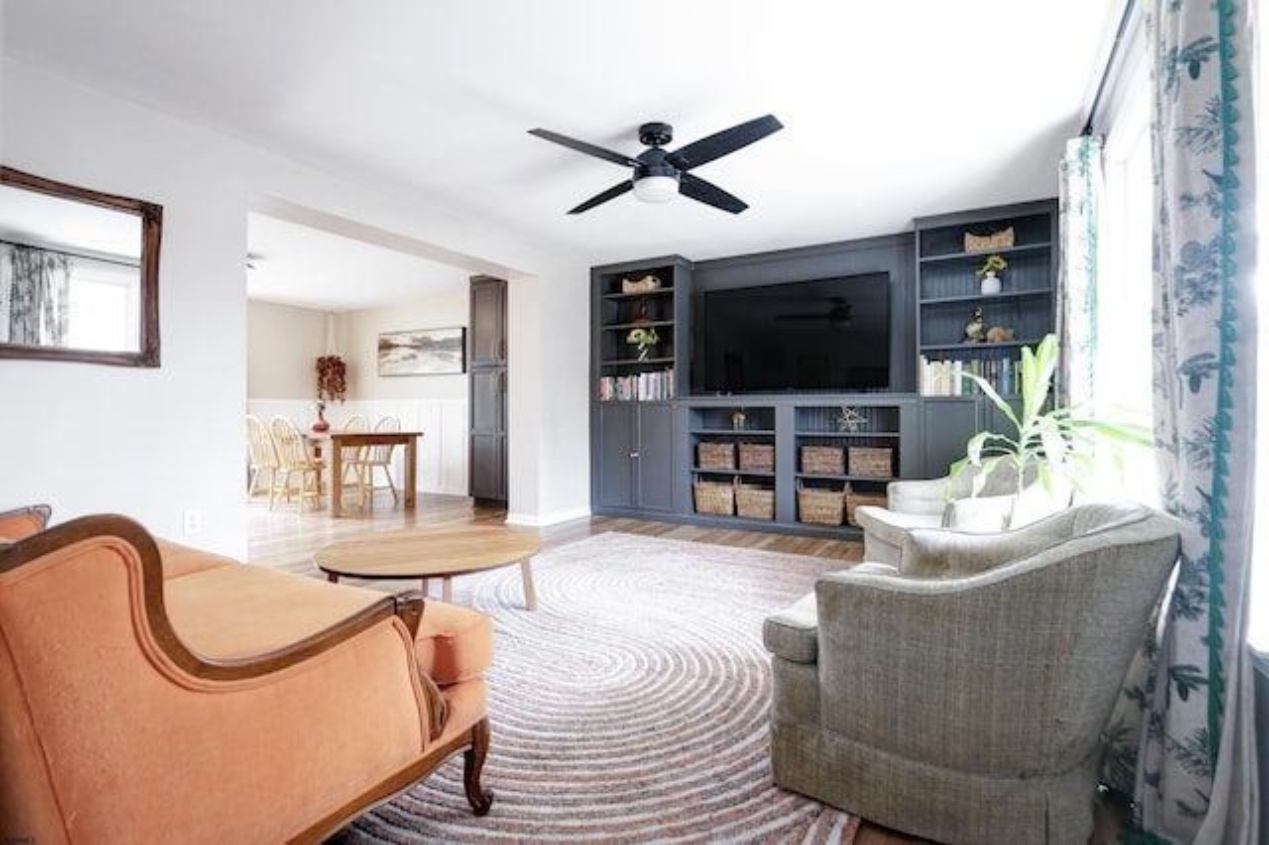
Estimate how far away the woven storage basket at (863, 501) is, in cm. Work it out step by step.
Endpoints: (844, 504), (886, 504)
Real span: about 31.6 cm
Span in the image = 886 - 844 = 42 px
Focal length: about 610 px
Depth = focal length * real span / span in the image = 610 * 31.6 / 42 = 459.0 cm
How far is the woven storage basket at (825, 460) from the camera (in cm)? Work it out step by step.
Endpoints: (800, 459), (845, 461)
Real span: about 35.3 cm
Span in the image = sqrt((845 - 800)^2 + (461 - 459)^2) = 45 px
Depth = focal length * real span / span in the image = 610 * 35.3 / 45 = 478.5 cm
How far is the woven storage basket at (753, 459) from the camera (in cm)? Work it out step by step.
Endpoints: (737, 456), (774, 456)
Real span: about 31.0 cm
Span in the image = 774 - 737 = 37 px
Depth = focal length * real span / span in the image = 610 * 31.0 / 37 = 511.1 cm
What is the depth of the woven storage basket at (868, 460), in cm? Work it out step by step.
Endpoints: (847, 461), (894, 463)
Real span: about 35.3 cm
Span in the image = sqrt((894 - 847)^2 + (463 - 461)^2) = 47 px
Depth = focal length * real span / span in the image = 610 * 35.3 / 47 = 458.1 cm
